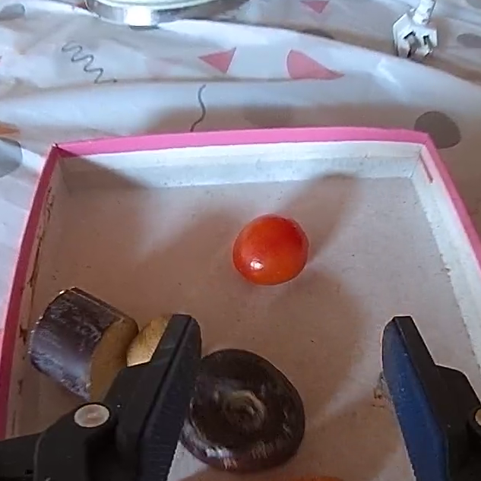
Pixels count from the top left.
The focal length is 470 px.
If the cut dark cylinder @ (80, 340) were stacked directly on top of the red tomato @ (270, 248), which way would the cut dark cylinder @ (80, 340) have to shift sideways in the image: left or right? right
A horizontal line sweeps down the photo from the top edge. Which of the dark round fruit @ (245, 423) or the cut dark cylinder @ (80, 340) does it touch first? the cut dark cylinder
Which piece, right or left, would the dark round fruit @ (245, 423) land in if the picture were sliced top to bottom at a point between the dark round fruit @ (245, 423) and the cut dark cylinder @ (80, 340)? right
